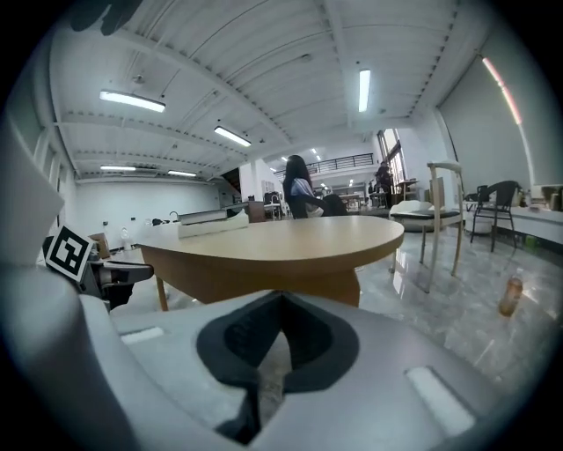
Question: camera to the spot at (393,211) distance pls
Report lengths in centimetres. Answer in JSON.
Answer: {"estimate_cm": 204.5}

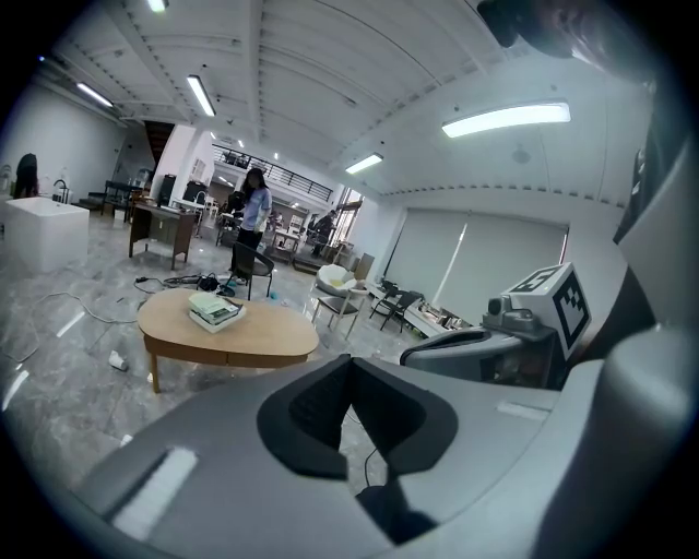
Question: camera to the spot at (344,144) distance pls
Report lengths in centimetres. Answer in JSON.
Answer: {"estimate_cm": 280.6}

